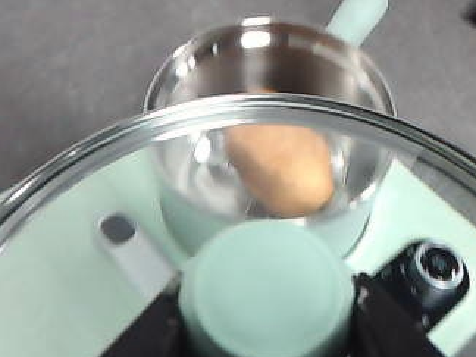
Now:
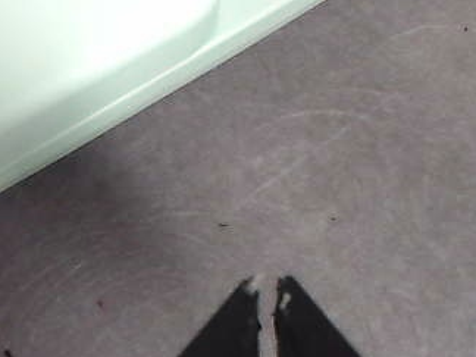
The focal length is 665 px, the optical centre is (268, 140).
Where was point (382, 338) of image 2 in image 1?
out of view
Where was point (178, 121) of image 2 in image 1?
out of view
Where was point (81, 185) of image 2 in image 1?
out of view
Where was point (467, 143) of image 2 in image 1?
out of view
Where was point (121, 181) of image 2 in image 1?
out of view
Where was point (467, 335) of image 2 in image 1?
out of view
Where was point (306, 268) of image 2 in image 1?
out of view
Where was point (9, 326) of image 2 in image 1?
out of view
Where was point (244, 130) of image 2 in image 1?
out of view
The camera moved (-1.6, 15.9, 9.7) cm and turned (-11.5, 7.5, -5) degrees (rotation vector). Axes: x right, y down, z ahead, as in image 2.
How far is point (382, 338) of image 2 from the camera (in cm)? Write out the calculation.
Match in image 1: out of view, so can't triangulate
Depth ≈ 33.0 cm
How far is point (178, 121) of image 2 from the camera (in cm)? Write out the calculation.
Match in image 1: out of view, so can't triangulate
Depth ≈ 35.2 cm
